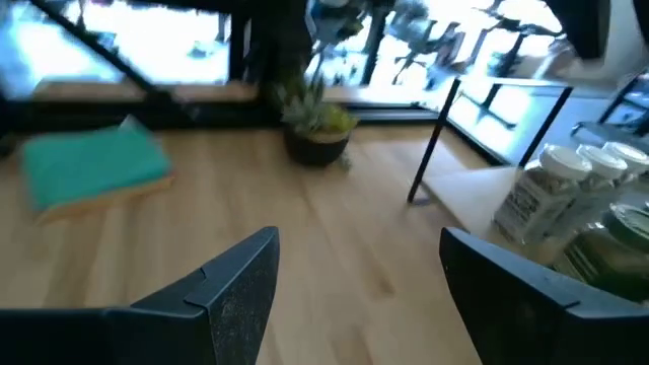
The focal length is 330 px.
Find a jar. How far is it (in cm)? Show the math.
Location: (544, 192)
Edge pixels: (511, 240), (571, 150)
Apparent size = sqrt((571 - 511)**2 + (240 - 150)**2) = 108 px
Physical size ~ 11.0 cm
Distance = focal length * physical size / apparent size = 330 * 11.0 / 108 = 33.6 cm
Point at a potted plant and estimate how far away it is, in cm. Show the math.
Location: (320, 123)
Edge pixels: (313, 79), (326, 165)
Apparent size = sqrt((326 - 313)**2 + (165 - 79)**2) = 87 px
Physical size ~ 12.8 cm
Distance = focal length * physical size / apparent size = 330 * 12.8 / 87 = 48.6 cm
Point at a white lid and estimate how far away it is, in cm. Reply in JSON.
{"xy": [560, 160], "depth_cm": 31.1}
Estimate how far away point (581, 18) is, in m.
0.21
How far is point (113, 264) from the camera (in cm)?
30.9
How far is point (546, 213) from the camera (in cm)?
33.6
